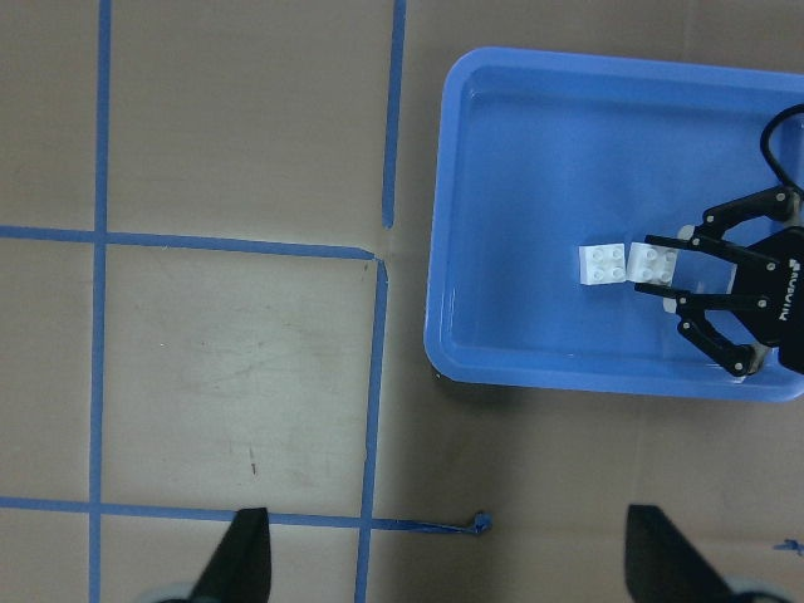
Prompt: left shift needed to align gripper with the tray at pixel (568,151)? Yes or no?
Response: No.

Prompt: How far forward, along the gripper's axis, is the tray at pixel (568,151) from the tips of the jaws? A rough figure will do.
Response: Approximately 0.35 m.

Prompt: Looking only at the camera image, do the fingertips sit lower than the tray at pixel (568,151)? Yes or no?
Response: Yes.

